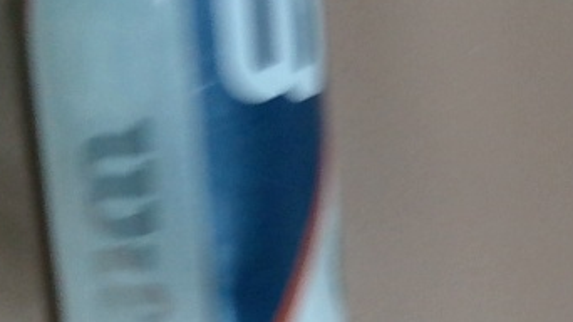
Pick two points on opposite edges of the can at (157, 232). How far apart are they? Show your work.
Physical size ≈ 7.0 cm
Edge pixels: (50, 242), (337, 216)
Apparent size = √((337 − 50)² + (242 − 216)²) = 288 px
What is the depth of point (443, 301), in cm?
24.9
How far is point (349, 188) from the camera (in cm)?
23.5
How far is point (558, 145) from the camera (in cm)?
26.4
